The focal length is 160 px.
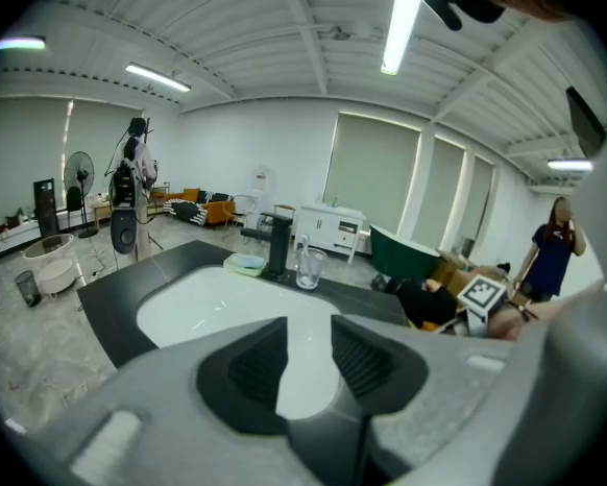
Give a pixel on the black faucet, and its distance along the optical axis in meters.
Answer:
(277, 249), 0.440 meters

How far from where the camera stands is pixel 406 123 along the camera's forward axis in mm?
1950

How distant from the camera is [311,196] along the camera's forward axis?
2.672 m

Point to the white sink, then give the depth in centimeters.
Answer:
(214,298), 36.1 centimeters

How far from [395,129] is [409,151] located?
43.7 centimetres

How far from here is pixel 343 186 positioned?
255.0 centimetres

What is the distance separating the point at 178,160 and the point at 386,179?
4.546 meters

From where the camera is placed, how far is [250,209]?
255.1cm

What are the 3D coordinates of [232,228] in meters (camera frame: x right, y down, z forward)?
(-1.354, -0.264, 2.829)

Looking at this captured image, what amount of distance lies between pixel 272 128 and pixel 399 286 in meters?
3.053

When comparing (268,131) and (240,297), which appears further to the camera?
(268,131)

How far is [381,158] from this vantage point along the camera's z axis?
2.280 meters

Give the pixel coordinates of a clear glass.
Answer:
(309,267)

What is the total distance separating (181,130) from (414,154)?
4.989m

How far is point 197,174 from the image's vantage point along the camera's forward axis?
295.9 centimetres

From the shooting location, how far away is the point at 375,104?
1.957m

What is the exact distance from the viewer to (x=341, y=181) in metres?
2.535

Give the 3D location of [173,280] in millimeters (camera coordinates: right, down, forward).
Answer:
(-352, 103, 352)

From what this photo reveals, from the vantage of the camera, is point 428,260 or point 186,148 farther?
point 186,148

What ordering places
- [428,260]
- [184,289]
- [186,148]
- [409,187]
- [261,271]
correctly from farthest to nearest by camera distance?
[186,148]
[409,187]
[428,260]
[261,271]
[184,289]
